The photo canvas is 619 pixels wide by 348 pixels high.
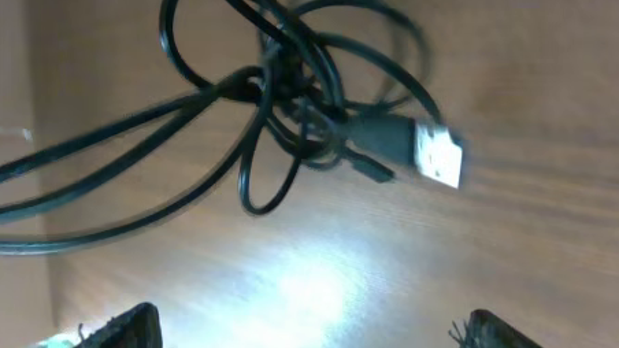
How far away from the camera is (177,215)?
1.680 ft

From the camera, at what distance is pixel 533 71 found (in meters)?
0.240

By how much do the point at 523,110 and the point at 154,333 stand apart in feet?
0.743

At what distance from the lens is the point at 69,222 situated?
2.474 feet

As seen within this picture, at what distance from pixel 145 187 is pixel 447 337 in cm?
40.4

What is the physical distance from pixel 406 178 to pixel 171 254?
338 millimetres

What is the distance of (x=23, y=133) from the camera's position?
806 millimetres

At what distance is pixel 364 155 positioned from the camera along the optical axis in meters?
0.324

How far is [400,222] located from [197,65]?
0.268 m

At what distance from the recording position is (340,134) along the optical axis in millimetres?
326

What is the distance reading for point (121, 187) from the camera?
604 mm

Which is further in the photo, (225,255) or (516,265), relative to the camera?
(225,255)

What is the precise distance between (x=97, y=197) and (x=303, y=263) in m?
0.418

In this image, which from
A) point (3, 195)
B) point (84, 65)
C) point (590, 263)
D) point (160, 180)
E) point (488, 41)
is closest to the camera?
point (590, 263)

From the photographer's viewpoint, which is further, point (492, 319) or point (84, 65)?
point (84, 65)

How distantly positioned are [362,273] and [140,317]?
0.882 ft

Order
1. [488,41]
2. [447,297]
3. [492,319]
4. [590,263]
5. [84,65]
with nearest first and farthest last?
[492,319]
[590,263]
[488,41]
[447,297]
[84,65]

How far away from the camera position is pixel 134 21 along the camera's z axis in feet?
1.728

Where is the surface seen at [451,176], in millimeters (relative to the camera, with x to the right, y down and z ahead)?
(90, 1, 281)

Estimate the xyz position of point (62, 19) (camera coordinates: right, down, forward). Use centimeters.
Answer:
(-37.9, -23.6, 67.9)

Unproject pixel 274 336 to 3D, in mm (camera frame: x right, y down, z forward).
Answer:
(-32, 152, 420)

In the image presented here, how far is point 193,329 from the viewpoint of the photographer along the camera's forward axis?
0.519 m

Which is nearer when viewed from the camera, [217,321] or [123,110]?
[217,321]
